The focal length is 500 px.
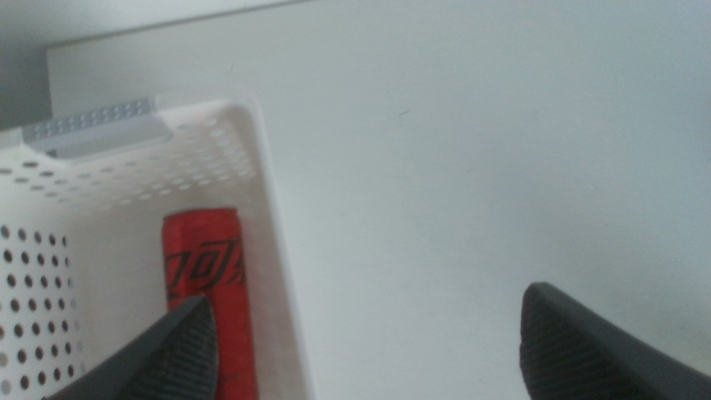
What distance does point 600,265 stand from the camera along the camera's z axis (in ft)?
1.36

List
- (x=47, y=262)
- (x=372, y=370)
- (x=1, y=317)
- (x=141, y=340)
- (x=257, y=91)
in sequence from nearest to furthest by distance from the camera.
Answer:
(x=141, y=340), (x=1, y=317), (x=47, y=262), (x=372, y=370), (x=257, y=91)

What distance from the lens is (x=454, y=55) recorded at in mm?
458

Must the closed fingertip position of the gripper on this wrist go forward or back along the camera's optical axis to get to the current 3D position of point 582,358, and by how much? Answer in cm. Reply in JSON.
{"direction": "back", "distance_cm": 2.8}

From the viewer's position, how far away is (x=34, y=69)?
1.464ft

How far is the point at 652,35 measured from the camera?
462mm

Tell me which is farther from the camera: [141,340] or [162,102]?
[162,102]

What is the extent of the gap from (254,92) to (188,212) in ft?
0.47

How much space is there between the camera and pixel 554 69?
0.45m

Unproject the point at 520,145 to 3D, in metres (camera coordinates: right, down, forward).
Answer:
(0.143, -0.048, 0.438)

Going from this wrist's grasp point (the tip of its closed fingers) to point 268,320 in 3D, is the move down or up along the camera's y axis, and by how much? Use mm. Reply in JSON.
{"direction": "down", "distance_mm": 63}

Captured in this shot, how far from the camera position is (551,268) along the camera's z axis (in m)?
0.41

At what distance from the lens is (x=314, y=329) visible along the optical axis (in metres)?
0.40

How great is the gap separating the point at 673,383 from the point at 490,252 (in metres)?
0.35

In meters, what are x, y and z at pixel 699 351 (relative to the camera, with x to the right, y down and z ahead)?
(0.272, 0.120, 0.398)

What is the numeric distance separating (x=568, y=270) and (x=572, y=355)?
347mm

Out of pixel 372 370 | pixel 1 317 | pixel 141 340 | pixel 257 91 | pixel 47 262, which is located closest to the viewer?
pixel 141 340

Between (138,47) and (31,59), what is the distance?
0.09 metres

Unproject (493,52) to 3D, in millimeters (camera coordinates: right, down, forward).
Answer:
(125, -133, 458)

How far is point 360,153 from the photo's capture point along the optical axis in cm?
43.6

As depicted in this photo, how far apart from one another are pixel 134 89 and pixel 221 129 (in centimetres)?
17.7

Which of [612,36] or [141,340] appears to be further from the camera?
[612,36]

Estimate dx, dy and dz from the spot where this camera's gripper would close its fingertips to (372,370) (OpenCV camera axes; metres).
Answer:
(0.009, 0.103, 0.276)

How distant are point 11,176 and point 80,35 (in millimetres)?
205

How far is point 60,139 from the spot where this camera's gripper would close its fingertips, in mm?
244

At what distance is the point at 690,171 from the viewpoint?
17.03 inches

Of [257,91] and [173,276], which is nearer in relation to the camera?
[173,276]
